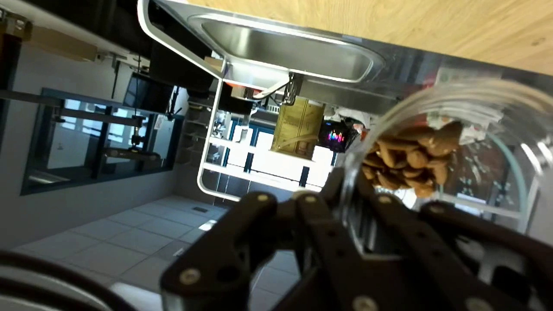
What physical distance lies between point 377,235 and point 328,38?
53.0 centimetres

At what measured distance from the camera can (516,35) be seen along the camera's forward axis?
0.413 metres

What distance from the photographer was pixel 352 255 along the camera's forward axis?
90 mm

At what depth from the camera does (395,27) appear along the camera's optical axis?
46.1cm

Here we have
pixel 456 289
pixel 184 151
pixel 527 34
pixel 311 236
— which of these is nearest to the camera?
pixel 456 289

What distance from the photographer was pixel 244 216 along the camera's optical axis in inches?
4.52

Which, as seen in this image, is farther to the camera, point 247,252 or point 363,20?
point 363,20

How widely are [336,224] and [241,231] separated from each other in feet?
0.105

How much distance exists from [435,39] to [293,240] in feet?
1.539

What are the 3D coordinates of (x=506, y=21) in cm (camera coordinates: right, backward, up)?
(27.4, -38.1, 16.1)

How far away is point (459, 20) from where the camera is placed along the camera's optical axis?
40.1 cm

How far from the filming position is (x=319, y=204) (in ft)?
0.413

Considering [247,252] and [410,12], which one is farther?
[410,12]

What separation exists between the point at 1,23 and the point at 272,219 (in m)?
3.636

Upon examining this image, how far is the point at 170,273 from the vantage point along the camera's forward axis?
0.295ft

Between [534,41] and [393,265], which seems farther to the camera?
[534,41]

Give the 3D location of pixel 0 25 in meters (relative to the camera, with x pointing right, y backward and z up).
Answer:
(-2.336, -2.667, 1.095)

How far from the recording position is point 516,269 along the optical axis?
97 mm

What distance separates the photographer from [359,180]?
5.90 inches

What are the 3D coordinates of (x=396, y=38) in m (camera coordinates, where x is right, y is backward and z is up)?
(0.187, -0.502, 0.187)

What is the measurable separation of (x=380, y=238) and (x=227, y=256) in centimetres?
5.8

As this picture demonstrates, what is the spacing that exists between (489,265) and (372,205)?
4.3 cm

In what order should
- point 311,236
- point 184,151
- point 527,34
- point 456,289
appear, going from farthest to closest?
point 184,151 > point 527,34 > point 311,236 > point 456,289
